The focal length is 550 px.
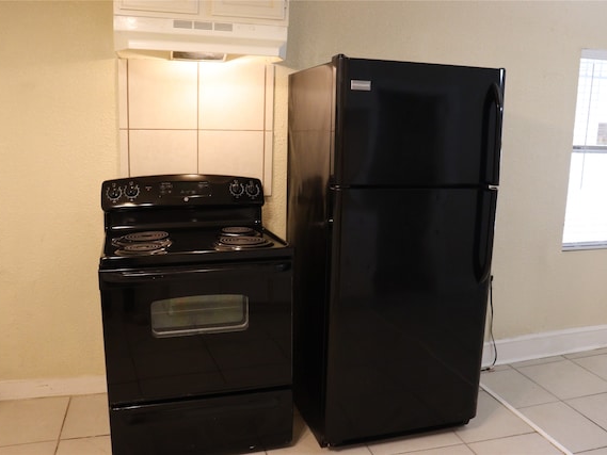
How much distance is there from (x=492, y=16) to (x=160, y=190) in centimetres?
182

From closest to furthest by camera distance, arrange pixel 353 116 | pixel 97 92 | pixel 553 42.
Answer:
pixel 353 116 < pixel 97 92 < pixel 553 42

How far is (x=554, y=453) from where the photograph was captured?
7.17 feet

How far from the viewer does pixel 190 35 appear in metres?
1.96

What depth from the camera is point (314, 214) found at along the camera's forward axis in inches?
85.3

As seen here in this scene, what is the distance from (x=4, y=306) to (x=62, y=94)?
3.11 ft

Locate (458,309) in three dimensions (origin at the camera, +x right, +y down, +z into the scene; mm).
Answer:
(625, 332, 2209)

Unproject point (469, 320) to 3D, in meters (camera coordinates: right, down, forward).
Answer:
(0.68, 0.38, 2.24)

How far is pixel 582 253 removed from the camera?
124 inches

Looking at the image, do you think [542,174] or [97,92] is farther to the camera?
[542,174]

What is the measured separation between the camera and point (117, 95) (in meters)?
2.32

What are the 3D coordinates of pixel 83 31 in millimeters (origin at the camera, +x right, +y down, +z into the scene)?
(-898, -802, 2250)

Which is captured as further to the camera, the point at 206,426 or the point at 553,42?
the point at 553,42

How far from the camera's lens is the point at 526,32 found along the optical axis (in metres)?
2.79

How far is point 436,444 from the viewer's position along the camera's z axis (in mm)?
2243

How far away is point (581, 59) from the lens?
295cm

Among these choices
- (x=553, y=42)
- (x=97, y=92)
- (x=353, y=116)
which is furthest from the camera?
(x=553, y=42)

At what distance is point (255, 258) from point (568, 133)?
1.99 metres

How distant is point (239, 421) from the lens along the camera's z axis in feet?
6.77

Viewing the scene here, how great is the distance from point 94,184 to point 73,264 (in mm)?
370

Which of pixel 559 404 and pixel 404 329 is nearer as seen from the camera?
pixel 404 329

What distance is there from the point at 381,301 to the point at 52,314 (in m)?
1.46

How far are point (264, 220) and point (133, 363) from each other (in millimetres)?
941
